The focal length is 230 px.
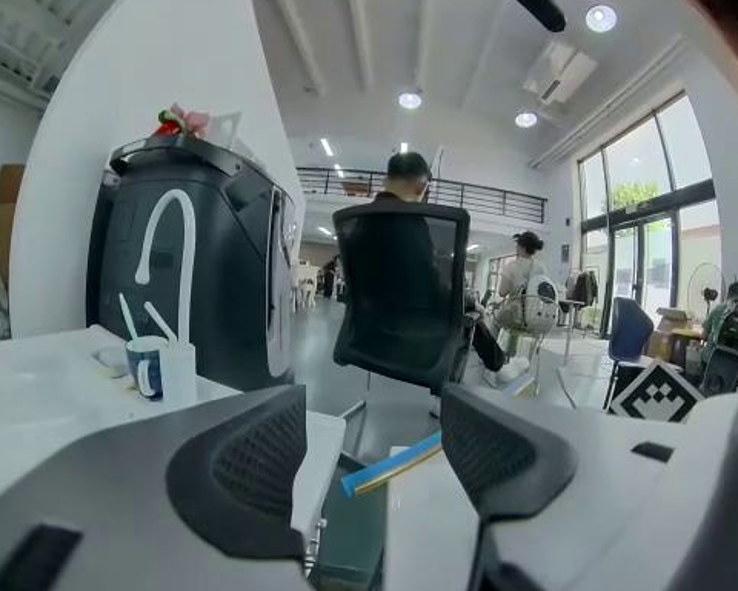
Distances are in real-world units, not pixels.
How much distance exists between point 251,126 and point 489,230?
5876mm

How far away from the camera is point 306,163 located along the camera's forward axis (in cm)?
628.7

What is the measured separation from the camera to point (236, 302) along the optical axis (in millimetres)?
698

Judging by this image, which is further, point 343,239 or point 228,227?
point 343,239

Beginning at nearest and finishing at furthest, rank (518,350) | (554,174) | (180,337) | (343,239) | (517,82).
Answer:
1. (180,337)
2. (343,239)
3. (518,350)
4. (517,82)
5. (554,174)

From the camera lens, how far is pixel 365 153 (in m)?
5.951

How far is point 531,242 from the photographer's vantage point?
5.416ft

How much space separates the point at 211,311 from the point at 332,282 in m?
4.957

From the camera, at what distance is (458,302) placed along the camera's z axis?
0.741 m

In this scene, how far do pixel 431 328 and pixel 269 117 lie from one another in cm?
321.6

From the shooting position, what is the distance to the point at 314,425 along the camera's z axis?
345 mm

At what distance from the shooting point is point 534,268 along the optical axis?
1.659 m

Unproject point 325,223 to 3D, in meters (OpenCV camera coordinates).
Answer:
(-1.227, -1.971, 6.202)

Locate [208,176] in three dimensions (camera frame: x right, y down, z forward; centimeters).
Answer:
(-44.3, -31.5, 51.7)

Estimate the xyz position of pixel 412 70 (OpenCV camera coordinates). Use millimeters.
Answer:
(1061, -5636, 4261)

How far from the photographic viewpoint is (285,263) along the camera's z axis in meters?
0.982

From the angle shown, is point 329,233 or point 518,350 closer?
point 518,350

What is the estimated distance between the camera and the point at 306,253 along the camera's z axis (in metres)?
6.316

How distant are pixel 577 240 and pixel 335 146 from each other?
23.188 feet

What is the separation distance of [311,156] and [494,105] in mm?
5431

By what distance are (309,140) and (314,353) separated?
642.5 centimetres

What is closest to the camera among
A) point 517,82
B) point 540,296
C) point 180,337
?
point 180,337
